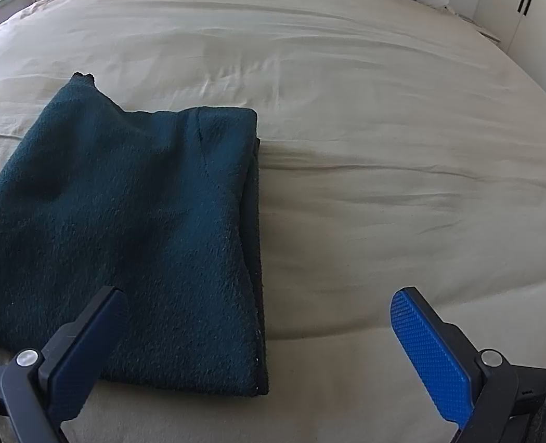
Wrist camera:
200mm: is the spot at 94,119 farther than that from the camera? Yes.
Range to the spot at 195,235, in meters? That's 0.187m.
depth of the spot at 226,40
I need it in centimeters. I'd say 41.7cm.
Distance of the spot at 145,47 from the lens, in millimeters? Approximately 380mm.
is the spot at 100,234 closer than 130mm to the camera No.
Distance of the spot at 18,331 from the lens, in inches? It's about 5.0in away.
